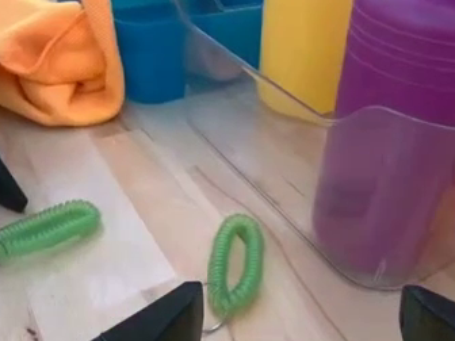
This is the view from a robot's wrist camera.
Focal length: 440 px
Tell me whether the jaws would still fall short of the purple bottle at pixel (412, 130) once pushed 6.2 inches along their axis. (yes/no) no
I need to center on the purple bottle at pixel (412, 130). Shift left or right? right
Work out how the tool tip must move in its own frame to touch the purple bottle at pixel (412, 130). 1.8 inches right; 1.2 inches up; 2.7 inches forward
